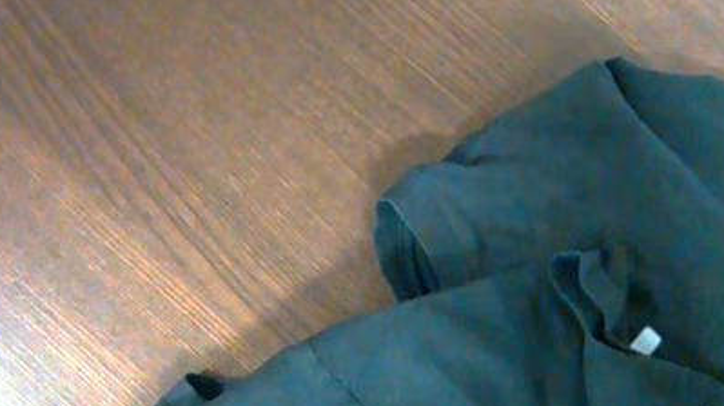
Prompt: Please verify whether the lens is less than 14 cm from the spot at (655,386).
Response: No.

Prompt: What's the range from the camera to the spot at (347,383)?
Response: About 27.5 cm.

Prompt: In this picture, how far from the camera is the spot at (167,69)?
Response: About 33.5 cm.

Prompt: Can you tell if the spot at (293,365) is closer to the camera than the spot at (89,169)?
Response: Yes.

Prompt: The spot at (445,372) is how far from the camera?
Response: About 28.7 cm.

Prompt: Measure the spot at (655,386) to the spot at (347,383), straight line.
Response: About 16.3 cm.

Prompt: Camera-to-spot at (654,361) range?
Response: About 29.6 cm.

